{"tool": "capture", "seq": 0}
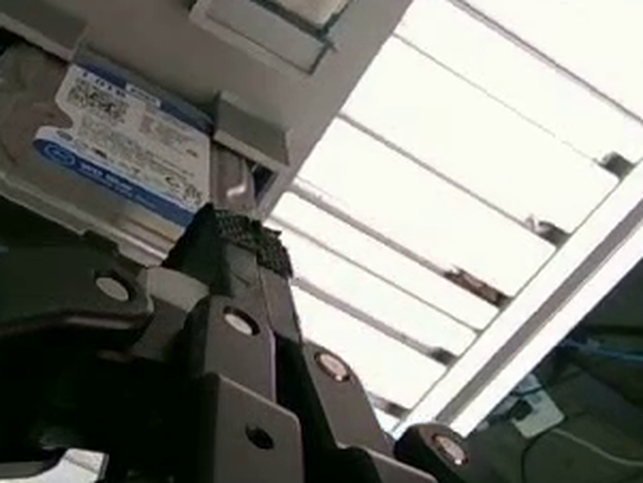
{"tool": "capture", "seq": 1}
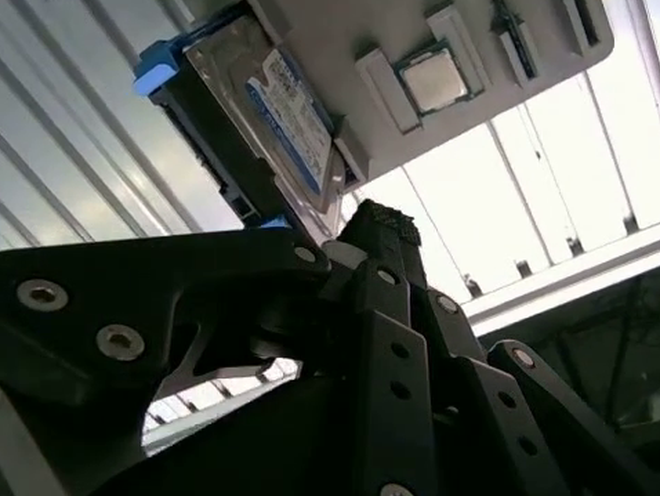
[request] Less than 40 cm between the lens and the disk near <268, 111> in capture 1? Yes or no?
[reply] yes
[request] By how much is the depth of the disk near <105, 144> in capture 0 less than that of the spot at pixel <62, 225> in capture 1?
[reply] 15.2 cm
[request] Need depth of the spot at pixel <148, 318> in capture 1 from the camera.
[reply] 7.9 cm
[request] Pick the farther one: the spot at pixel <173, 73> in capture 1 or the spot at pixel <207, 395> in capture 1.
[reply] the spot at pixel <207, 395> in capture 1
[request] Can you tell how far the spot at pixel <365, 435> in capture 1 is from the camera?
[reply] 7.0 cm
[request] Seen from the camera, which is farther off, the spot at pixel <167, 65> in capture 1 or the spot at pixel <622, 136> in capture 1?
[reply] the spot at pixel <622, 136> in capture 1
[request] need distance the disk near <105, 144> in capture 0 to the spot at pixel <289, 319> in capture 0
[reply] 15.1 cm
